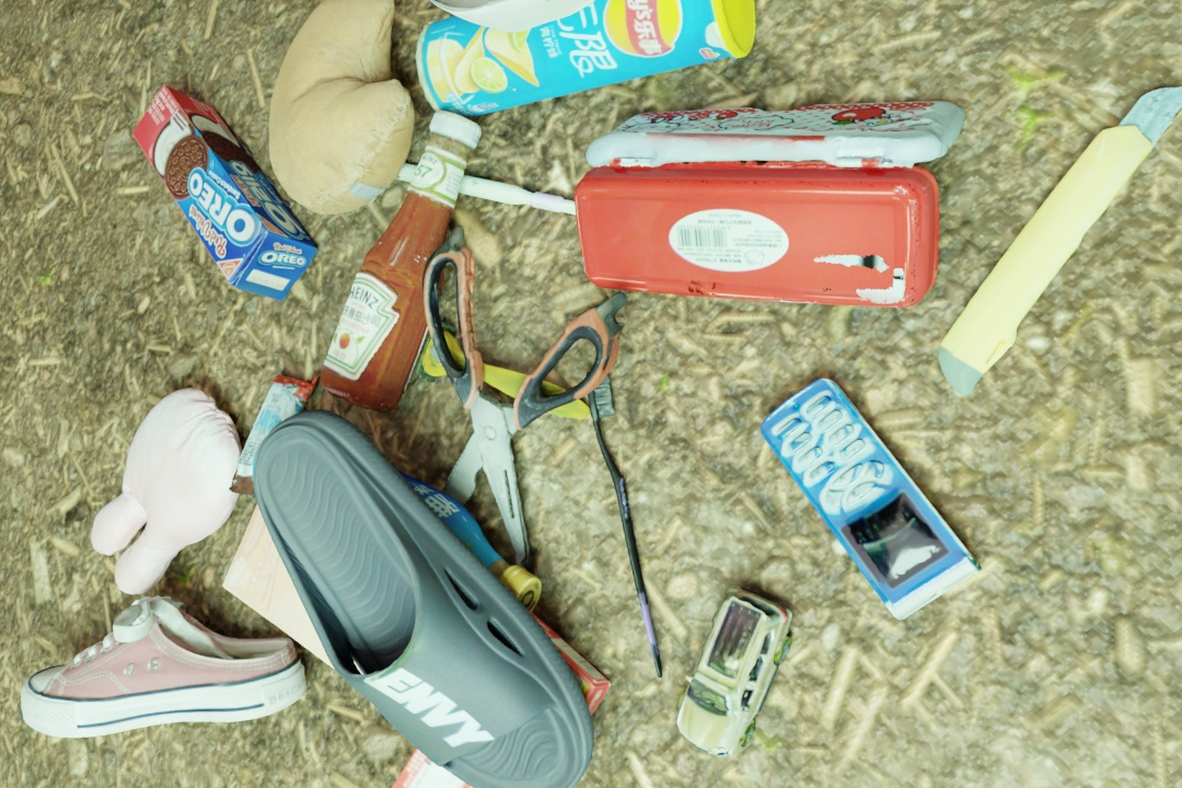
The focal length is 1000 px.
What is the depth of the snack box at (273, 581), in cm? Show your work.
Edge pixels: (255, 508), (330, 665)
True size ≈ 12.2 cm
Size in pixels = √((330 − 255)² + (665 − 508)²) = 174 px
Depth = focal length × true size / size in pixels = 1000 × 12.2 / 174 = 70.1 cm
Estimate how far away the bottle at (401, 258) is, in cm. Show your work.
Edge pixels: (460, 115), (353, 404)
True size ≈ 21.1 cm
Size in pixels = √((460 − 353)² + (404 − 115)²) = 308 px
Depth = focal length × true size / size in pixels = 1000 × 21.1 / 308 = 68.5 cm
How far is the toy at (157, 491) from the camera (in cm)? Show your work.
Edge pixels: (214, 398), (122, 592)
True size ≈ 16.8 cm
Size in pixels = √((214 − 122)² + (592 − 398)²) = 215 px
Depth = focal length × true size / size in pixels = 1000 × 16.8 / 215 = 78.1 cm
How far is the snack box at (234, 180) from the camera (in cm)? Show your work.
Edge pixels: (154, 97), (291, 290)
True size ≈ 19.1 cm
Size in pixels = √((291 − 154)² + (290 − 97)²) = 237 px
Depth = focal length × true size / size in pixels = 1000 × 19.1 / 237 = 80.6 cm
